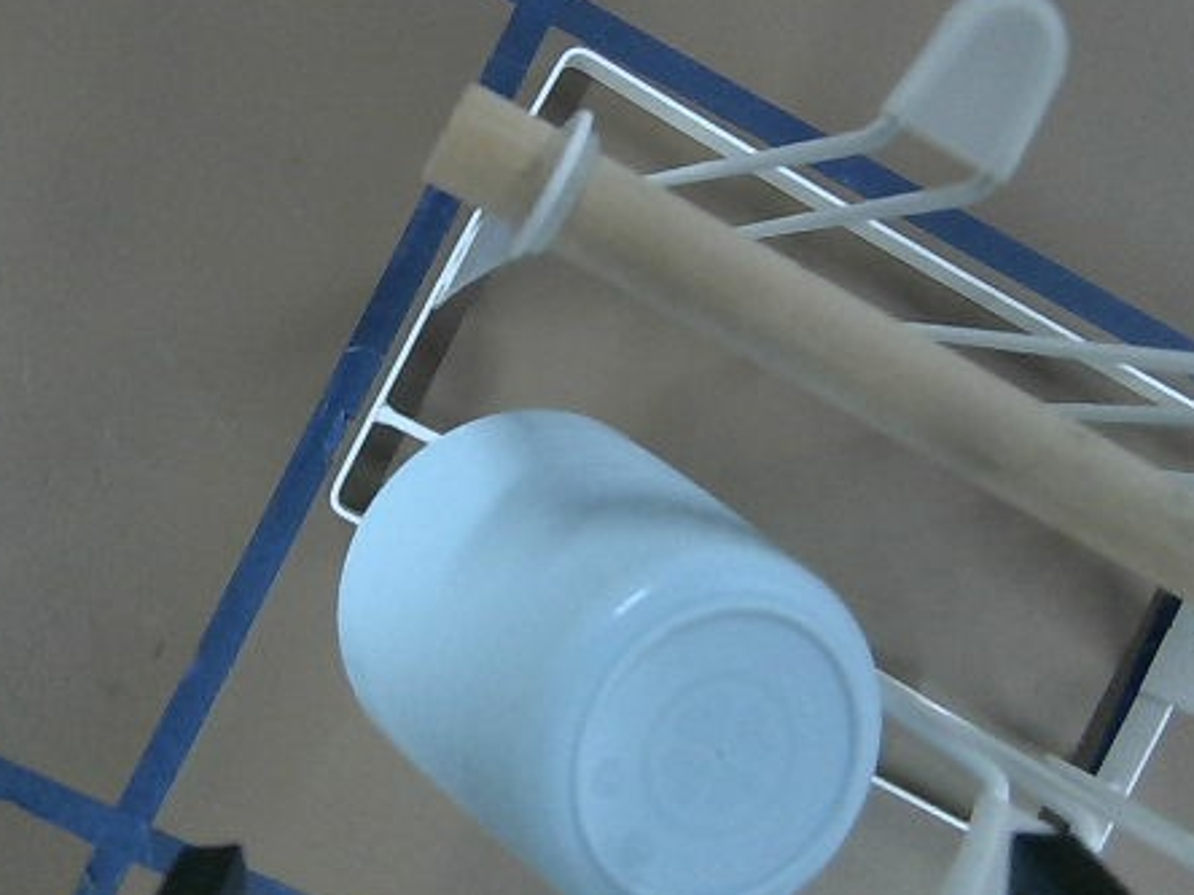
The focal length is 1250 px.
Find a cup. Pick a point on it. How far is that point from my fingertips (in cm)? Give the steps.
Where the fingertips would meet: pixel (619, 866), depth ≈ 16.0 cm
Cup: pixel (633, 686), depth ≈ 16.7 cm
Ahead = object depth − fingertip depth = 16.7 − 16.0 = 0.7 cm
Right of the fingertips ≈ 0.2 cm
Down from the fingertips ≈ -2.2 cm
Straight-line distance = √(ahead² + right² + down²) = √(0.7² + 0.2² + (-2.2)²) = 2.3 cm
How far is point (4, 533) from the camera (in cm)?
31.0
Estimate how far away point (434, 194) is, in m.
0.322
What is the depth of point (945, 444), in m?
0.159
